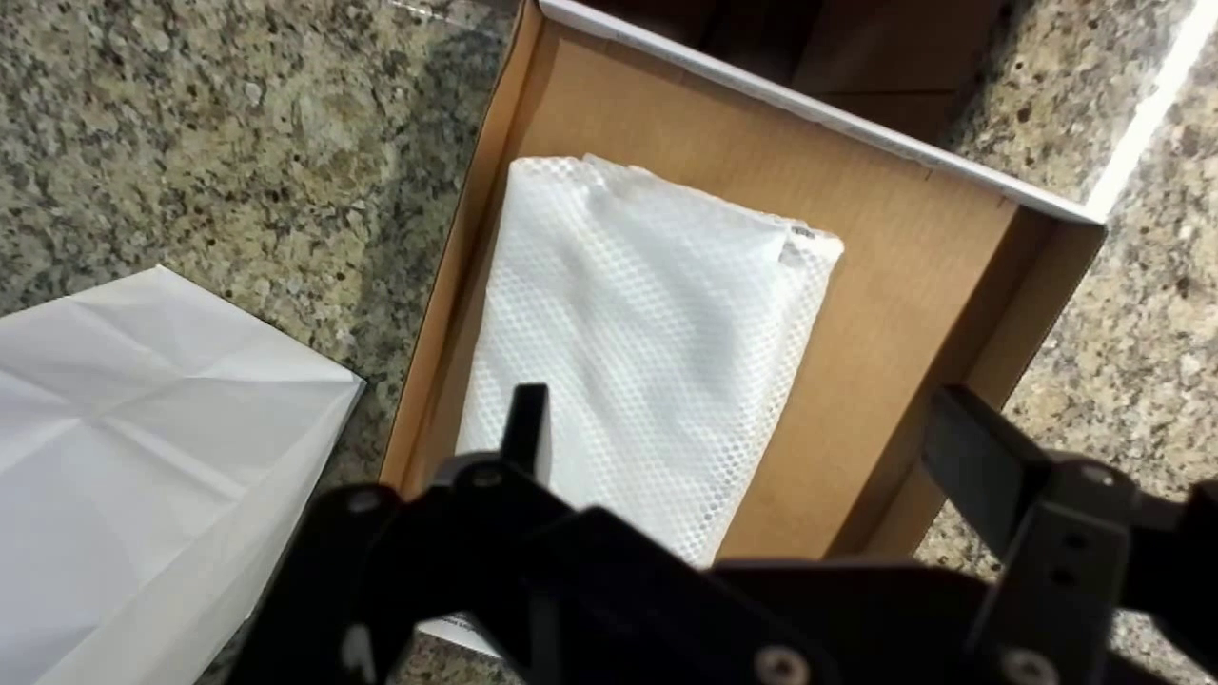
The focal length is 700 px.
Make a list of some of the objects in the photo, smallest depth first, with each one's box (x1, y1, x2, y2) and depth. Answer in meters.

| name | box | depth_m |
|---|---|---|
| white paper box | [0, 267, 363, 685] | 0.322 |
| white bubble wrap bag | [458, 157, 843, 566] | 0.380 |
| brown cardboard box | [791, 0, 1004, 143] | 0.402 |
| brown cardboard box | [383, 2, 1103, 558] | 0.409 |

